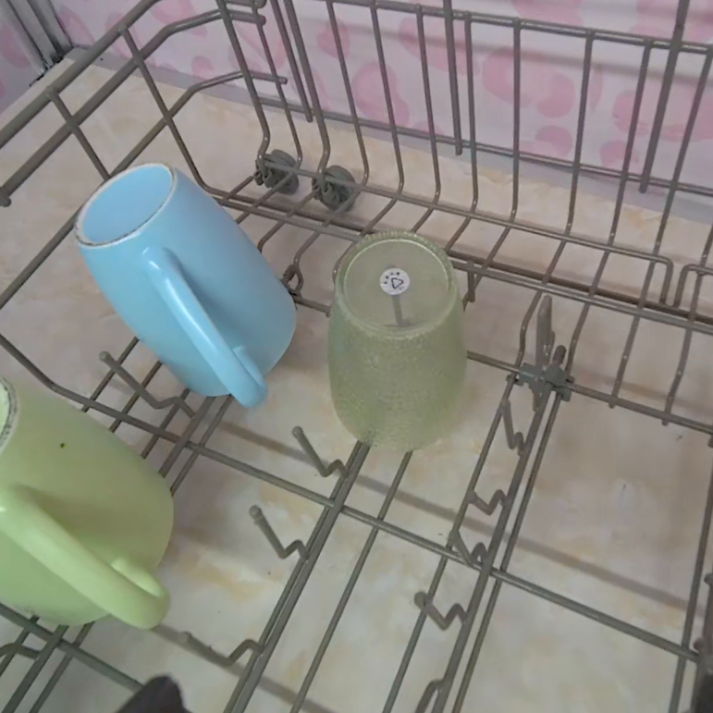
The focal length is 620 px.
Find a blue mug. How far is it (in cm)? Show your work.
Pixel: (194, 292)
Endpoints: (136, 336), (245, 234)
Size in pixels = sqrt((245 - 136)^2 + (336 - 234)^2) = 149 px
Physical size: about 7.5 cm
Distance = focal length * physical size / size in pixels = 620 * 7.5 / 149 = 31.2 cm
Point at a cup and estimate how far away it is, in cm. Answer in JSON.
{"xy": [398, 358], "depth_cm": 27.4}
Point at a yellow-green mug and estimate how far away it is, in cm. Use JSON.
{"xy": [28, 500], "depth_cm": 24.0}
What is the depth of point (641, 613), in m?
0.325
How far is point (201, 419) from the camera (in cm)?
38.4
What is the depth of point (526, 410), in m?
0.389
